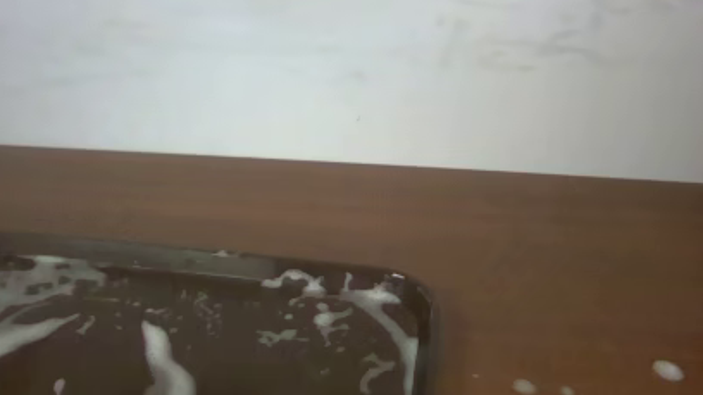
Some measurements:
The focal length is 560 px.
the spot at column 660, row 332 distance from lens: 15 inches
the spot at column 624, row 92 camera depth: 22 inches
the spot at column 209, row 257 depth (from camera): 17 inches
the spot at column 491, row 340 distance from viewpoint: 14 inches
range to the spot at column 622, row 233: 20 inches
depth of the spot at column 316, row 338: 14 inches
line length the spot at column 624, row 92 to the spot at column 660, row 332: 11 inches
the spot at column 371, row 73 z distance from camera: 23 inches
